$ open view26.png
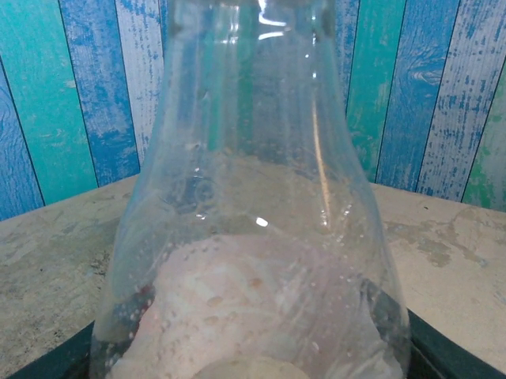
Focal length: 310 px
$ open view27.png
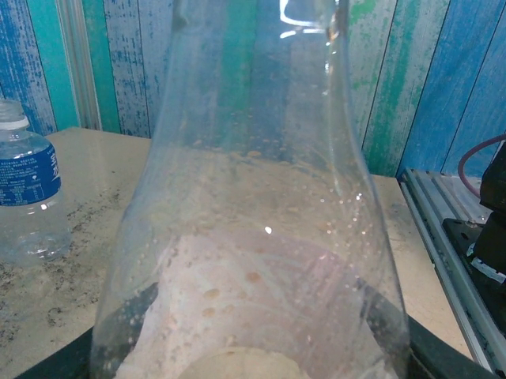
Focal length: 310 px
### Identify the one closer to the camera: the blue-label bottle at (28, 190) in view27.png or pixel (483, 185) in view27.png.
The blue-label bottle at (28, 190) in view27.png

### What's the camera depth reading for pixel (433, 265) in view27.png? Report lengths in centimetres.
39.2 cm

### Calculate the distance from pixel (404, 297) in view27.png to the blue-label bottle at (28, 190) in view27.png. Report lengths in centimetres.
37.8 cm

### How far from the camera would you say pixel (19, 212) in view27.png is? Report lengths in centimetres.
28.3 cm

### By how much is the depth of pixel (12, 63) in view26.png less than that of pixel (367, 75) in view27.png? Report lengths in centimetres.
14.2 cm

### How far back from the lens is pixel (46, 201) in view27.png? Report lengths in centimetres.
29.7 cm

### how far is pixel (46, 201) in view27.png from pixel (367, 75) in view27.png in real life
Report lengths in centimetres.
54.6 cm

